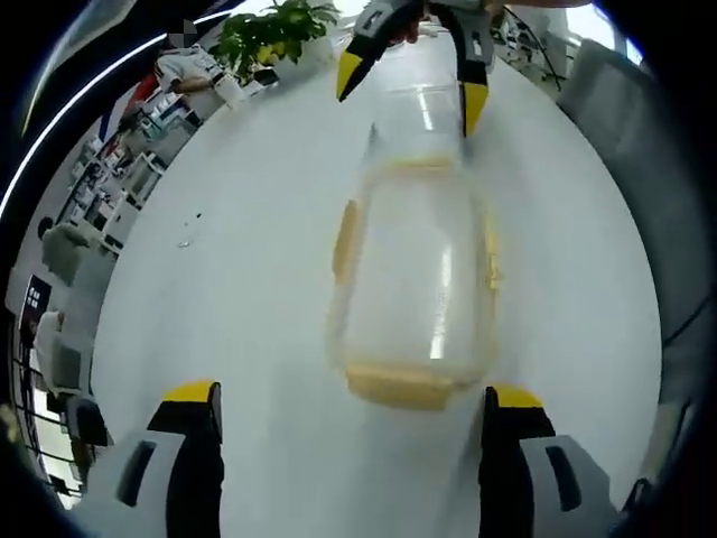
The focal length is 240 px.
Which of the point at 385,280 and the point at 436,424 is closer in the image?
the point at 436,424

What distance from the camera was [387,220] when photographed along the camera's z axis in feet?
0.634

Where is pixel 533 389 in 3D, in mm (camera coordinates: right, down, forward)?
(115, 72, 106)

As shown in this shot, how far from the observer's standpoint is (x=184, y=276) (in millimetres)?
271

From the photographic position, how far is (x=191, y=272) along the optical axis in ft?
0.876

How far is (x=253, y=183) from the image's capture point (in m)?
0.296

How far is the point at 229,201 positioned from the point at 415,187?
0.263 metres

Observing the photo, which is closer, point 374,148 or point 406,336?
point 406,336

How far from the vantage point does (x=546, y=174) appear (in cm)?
15.9

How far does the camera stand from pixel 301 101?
400 millimetres

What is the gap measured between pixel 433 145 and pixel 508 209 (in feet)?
0.364

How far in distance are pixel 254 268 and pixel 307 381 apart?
0.407ft

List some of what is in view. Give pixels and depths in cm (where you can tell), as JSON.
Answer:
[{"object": "clear rectangular plastic food container", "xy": [415, 275]}, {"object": "big white table", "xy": [224, 280], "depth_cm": 23.3}, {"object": "leafy green potted plant", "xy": [269, 31]}, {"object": "yellow latch", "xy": [398, 385], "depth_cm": 13.8}]

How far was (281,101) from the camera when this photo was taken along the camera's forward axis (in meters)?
0.455

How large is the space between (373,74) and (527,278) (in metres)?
0.500

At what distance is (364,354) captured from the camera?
0.506 feet

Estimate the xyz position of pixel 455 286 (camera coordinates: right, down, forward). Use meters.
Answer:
(0.069, 0.006, 0.153)

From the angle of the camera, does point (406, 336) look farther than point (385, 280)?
No
